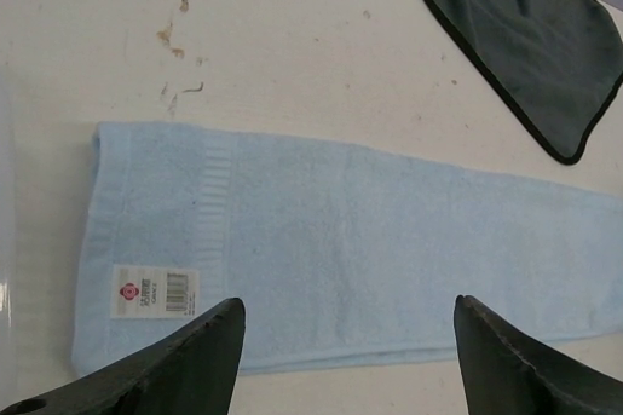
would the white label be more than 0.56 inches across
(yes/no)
yes

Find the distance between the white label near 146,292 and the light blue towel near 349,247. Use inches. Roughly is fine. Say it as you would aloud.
six inches

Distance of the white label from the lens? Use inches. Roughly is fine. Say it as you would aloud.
eleven inches

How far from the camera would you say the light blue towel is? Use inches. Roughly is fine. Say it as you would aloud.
fourteen inches

